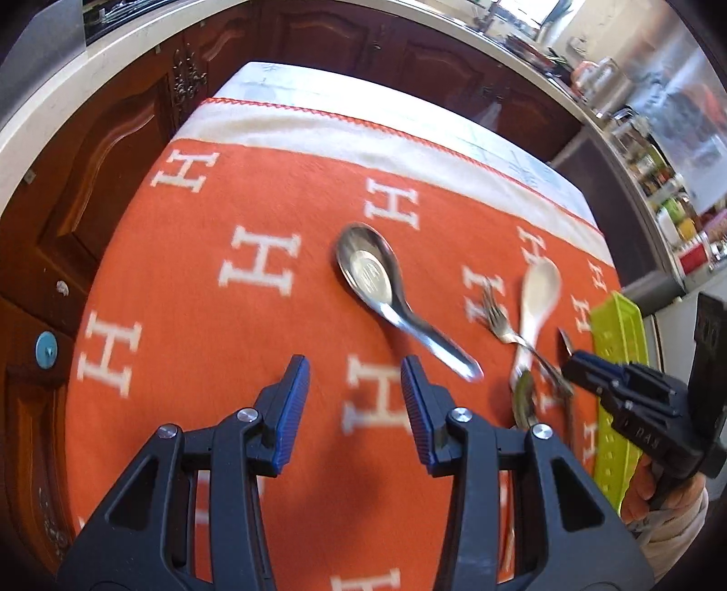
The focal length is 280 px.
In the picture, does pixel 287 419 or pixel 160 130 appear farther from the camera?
pixel 160 130

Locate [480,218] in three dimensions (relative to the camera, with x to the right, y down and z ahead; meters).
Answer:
(0.121, -0.067, 0.251)

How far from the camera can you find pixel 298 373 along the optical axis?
0.105 m

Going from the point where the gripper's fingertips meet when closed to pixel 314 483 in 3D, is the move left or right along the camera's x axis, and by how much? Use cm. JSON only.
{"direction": "left", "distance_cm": 2.3}

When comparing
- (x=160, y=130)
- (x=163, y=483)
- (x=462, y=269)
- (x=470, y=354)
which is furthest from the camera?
(x=160, y=130)

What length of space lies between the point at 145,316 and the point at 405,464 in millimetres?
184

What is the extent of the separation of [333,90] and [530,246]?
11.76 inches

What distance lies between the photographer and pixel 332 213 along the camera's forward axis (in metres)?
0.202

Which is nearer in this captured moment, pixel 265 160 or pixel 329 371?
pixel 329 371

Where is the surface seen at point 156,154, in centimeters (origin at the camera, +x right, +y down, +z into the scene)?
(-30.2, -20.0, 30.9)

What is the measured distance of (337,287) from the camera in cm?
18.0

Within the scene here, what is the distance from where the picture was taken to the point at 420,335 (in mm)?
169

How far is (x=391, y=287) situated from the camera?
0.604ft

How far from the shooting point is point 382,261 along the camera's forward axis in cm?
18.7

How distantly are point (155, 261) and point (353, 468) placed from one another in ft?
0.586

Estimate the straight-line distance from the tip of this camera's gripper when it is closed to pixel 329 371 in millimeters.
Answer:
34

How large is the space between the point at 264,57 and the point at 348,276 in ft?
2.629

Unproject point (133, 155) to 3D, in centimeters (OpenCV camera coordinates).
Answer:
(-29.7, -17.5, 25.4)

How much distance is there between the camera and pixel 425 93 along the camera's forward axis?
694mm

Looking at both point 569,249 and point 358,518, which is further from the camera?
point 569,249

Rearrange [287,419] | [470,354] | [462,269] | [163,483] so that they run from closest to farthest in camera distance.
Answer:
[163,483], [287,419], [470,354], [462,269]

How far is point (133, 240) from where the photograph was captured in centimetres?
14.9

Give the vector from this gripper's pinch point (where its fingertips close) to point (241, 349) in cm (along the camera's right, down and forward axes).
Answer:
(-6.6, 0.1, 1.7)

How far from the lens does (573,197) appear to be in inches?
15.60

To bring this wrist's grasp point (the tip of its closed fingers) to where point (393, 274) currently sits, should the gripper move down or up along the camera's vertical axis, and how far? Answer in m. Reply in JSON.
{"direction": "up", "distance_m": 0.043}

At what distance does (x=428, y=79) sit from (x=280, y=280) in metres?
0.818

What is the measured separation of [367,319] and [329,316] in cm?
2.5
